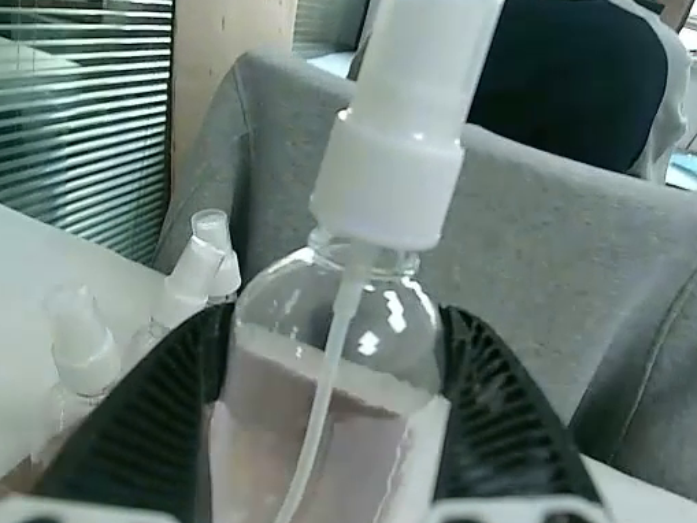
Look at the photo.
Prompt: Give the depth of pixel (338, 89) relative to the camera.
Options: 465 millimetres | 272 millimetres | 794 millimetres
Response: 465 millimetres

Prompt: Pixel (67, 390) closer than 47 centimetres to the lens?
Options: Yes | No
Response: Yes

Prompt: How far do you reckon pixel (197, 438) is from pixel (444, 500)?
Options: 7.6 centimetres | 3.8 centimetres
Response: 3.8 centimetres

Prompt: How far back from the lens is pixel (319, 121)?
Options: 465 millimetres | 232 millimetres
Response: 465 millimetres

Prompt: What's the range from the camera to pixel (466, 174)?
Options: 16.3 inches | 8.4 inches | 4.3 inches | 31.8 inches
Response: 16.3 inches

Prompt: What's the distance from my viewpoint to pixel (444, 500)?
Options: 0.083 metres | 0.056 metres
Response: 0.083 metres

